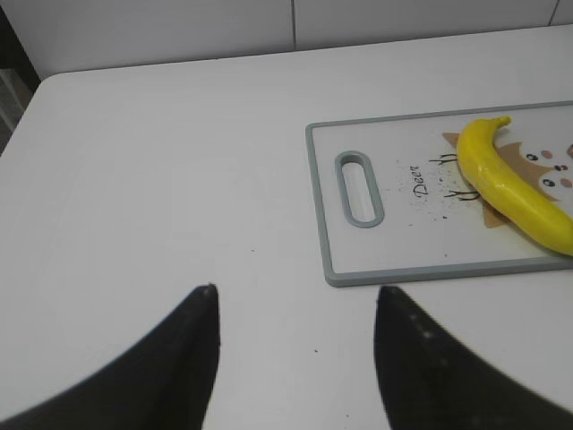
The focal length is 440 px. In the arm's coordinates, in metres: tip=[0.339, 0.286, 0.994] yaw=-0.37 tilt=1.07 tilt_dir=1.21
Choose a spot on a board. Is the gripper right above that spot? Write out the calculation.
Board: at (358, 272)
Where the gripper would land: below the image
Error right in the image ≈ 0.056 m
Error up in the image ≈ 0.157 m
Image right, in the arm's axes = (cos(yaw), sin(yaw)) = (cos(-0.37), sin(-0.37)) = (0.932, -0.362)
Image up, in the arm's axes = (-sin(yaw), cos(yaw)) = (0.362, 0.932)
Move = error right × image right + error up × image up = 0.056 × (0.932, -0.362) + 0.157 × (0.362, 0.932) = (0.109, 0.126) m
Target = tip + move = (0.339, 0.286) + (0.109, 0.126) = (0.448, 0.412) m
Length of the move = √(0.109² + 0.126²) = 0.167 m
Lined up (within 0.02 m)? 0.167 ≥ 0.02, so no
